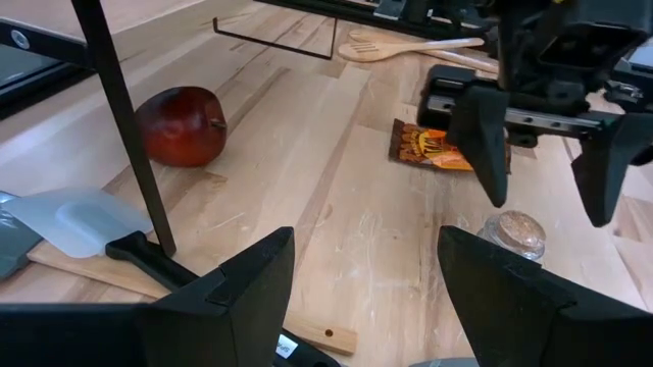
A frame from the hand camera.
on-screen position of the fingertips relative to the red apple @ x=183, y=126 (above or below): below
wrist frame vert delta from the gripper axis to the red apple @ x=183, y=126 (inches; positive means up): +0.5
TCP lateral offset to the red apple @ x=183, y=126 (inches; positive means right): -5.0
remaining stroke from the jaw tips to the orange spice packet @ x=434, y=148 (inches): 10.1
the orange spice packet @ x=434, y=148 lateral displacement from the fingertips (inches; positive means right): +4.1
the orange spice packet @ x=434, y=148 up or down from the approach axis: down
